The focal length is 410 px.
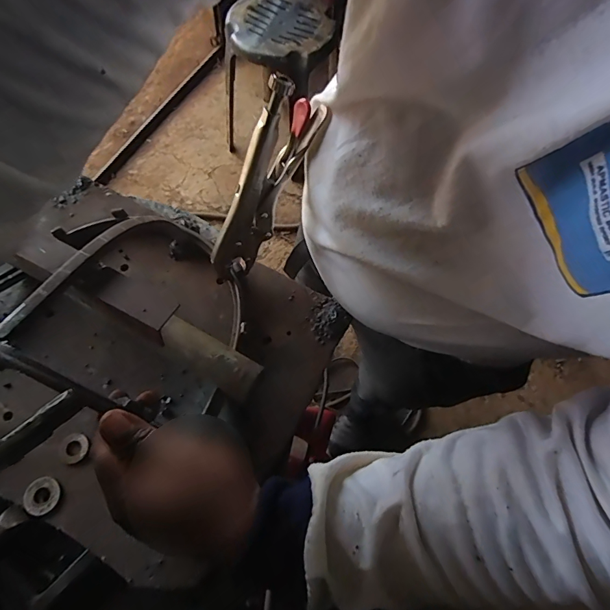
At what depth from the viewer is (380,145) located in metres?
0.243

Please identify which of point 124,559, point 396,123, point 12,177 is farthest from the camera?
point 124,559

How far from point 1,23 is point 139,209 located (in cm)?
28.7

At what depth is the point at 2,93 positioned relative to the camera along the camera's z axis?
0.172m

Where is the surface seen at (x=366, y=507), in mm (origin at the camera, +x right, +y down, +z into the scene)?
(37, 120, 240)

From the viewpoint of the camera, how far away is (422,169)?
23.4 cm

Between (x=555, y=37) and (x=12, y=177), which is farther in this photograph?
(x=12, y=177)

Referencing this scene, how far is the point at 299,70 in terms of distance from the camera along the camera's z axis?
115.6cm

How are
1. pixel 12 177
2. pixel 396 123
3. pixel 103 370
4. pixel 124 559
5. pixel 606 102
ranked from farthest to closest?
pixel 103 370, pixel 124 559, pixel 396 123, pixel 12 177, pixel 606 102

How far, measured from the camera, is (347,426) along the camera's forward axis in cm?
112.9

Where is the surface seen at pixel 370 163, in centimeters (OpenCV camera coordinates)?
(4.1, -8.8, 25.2)

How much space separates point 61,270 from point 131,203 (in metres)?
0.187

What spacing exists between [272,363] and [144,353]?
0.389 ft

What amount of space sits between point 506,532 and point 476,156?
194mm

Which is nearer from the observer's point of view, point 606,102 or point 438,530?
point 606,102

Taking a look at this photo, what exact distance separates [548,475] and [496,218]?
0.141 meters

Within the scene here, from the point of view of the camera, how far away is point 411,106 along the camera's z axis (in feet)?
0.746

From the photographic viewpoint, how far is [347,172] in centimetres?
26.6

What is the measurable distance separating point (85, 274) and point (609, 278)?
31.1cm

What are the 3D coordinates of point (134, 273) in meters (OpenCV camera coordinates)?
(-0.173, -0.032, 0.410)

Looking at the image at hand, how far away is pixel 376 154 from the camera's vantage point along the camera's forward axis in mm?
247

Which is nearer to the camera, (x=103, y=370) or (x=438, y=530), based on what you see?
(x=438, y=530)

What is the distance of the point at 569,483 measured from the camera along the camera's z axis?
0.215 metres
